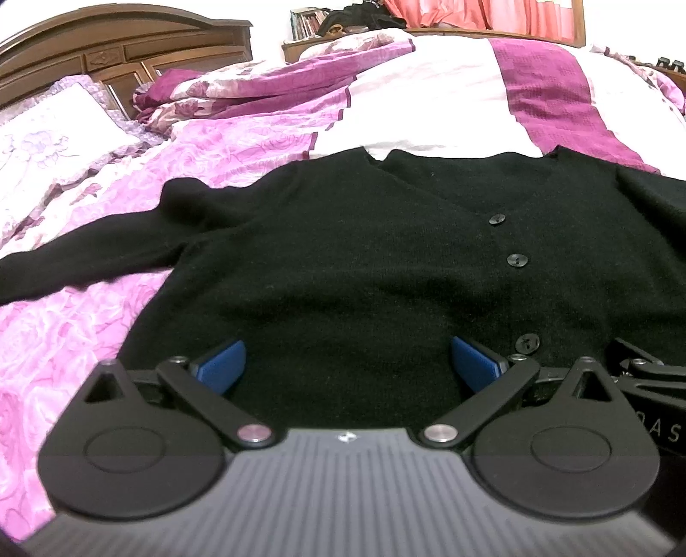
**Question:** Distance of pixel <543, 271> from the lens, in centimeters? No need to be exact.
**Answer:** Looking through the camera, pixel <543, 271> is about 16 centimeters away.

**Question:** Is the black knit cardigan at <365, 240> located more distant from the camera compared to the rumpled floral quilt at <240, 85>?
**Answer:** no

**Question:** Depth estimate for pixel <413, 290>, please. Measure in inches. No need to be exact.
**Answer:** The camera sees pixel <413, 290> at a depth of 6 inches.

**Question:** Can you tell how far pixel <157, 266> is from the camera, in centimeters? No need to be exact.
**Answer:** The depth of pixel <157, 266> is 23 centimeters.

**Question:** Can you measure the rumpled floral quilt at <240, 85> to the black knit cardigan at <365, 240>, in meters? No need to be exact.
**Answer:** The vector from the rumpled floral quilt at <240, 85> to the black knit cardigan at <365, 240> has a length of 0.71 meters.

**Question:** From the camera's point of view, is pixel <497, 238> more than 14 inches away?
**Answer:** no

